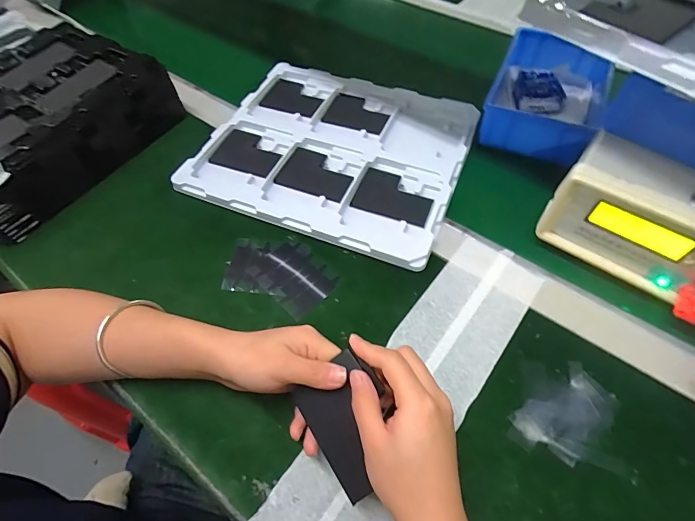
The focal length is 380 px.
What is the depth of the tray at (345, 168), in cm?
49.3
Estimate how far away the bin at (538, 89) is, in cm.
49.7
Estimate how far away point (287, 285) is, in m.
0.402
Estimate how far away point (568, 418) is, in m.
0.317
